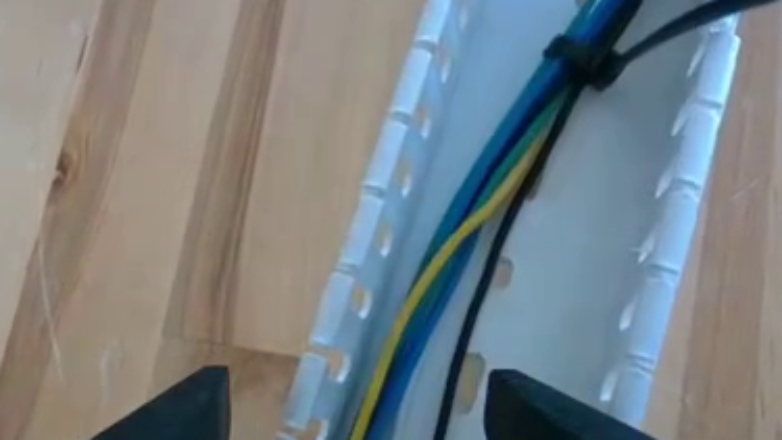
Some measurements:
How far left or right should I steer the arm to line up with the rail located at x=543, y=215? Best guess: 4.6 centimeters right.
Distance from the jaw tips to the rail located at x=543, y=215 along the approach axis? 5.6 centimeters.
